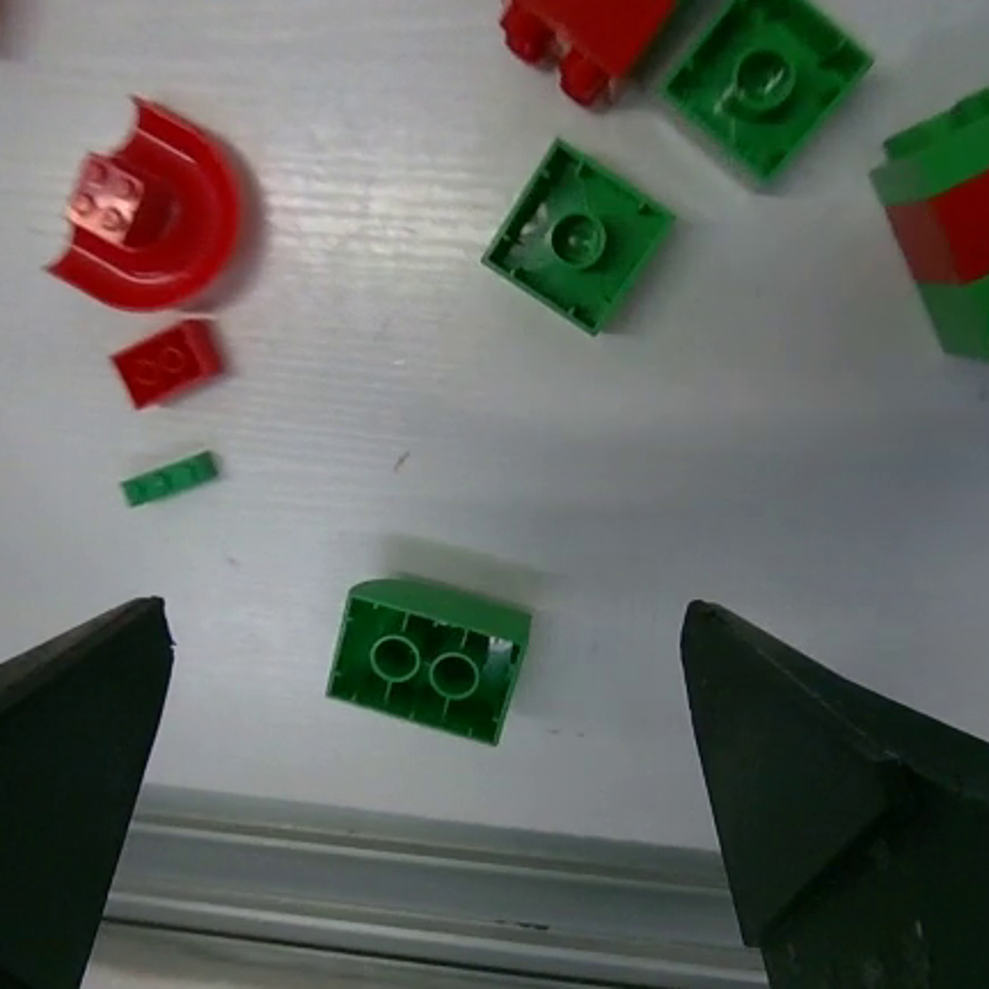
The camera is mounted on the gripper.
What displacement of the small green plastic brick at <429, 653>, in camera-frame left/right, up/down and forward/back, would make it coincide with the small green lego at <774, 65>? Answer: right by 75 mm, up by 132 mm and back by 45 mm
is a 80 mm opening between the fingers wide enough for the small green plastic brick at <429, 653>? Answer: yes
